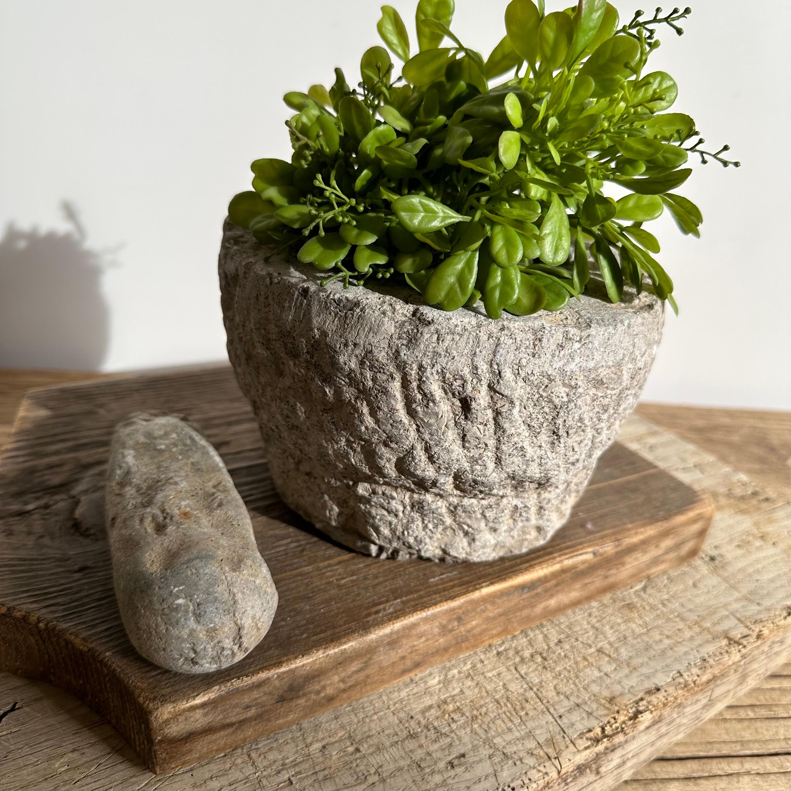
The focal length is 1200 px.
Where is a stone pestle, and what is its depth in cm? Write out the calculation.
Location: (182, 548)
Opposite edges: (144, 413), (218, 669)
Apparent size = sqrt((218 - 144)**2 + (669 - 413)**2) = 266 px
True size ~ 10.7 cm
Distance from the camera = focal length * true size / apparent size = 1200 * 10.7 / 266 = 48.3 cm
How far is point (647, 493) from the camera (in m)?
0.613
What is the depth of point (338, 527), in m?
0.549
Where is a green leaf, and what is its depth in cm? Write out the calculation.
Location: (656, 183)
Opposite edges: (611, 180), (691, 174)
Apparent size = sqrt((691 - 611)**2 + (180 - 174)**2) = 80 px
True size ~ 3.1 cm
Distance from the camera = focal length * true size / apparent size = 1200 * 3.1 / 80 = 46.5 cm
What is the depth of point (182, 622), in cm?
45.6
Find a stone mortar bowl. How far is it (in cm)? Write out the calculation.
Location: (429, 406)
Opposite edges: (236, 371), (612, 440)
Apparent size = sqrt((612 - 236)**2 + (440 - 371)**2) = 382 px
True size ~ 15.6 cm
Distance from the camera = focal length * true size / apparent size = 1200 * 15.6 / 382 = 49.0 cm
